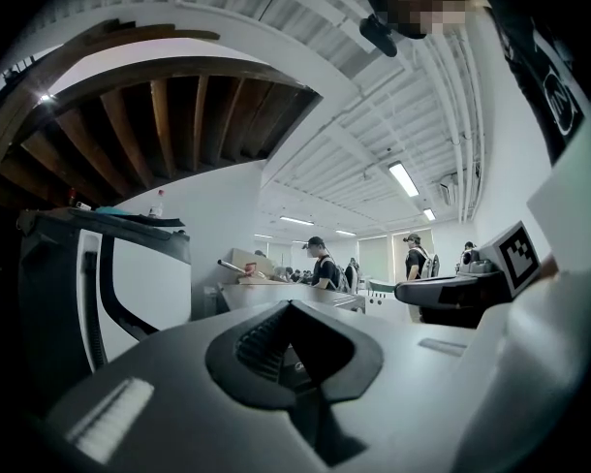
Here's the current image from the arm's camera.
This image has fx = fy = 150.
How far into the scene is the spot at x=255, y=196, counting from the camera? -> The spot at x=255, y=196 sits about 1.96 m away.
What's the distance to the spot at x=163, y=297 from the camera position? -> The spot at x=163, y=297 sits about 0.33 m away.
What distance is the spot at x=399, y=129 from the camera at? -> 1.37 m or so.
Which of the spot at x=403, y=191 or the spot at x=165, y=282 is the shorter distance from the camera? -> Pretty sure it's the spot at x=165, y=282.
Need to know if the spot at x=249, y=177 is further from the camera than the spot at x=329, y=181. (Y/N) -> N.
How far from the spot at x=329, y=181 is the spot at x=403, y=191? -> ~1.55 m
